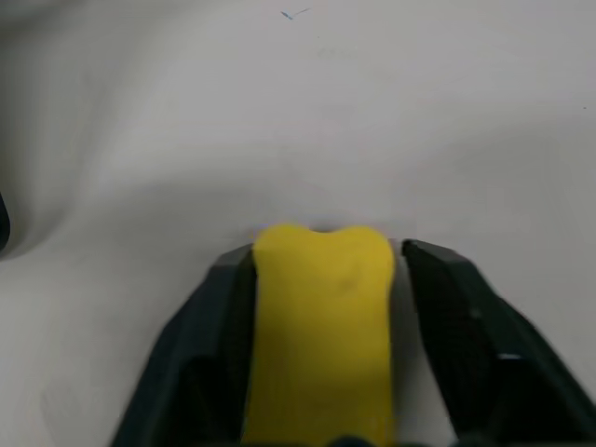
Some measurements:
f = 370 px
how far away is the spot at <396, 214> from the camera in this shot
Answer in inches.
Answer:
4.5 inches
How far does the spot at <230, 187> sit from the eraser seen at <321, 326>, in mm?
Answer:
55 millimetres
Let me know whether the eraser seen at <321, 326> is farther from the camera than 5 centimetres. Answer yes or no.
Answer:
yes
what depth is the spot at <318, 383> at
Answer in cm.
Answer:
7.9 centimetres
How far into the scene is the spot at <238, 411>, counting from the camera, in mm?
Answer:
69 millimetres
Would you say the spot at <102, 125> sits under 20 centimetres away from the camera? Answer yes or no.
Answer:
yes
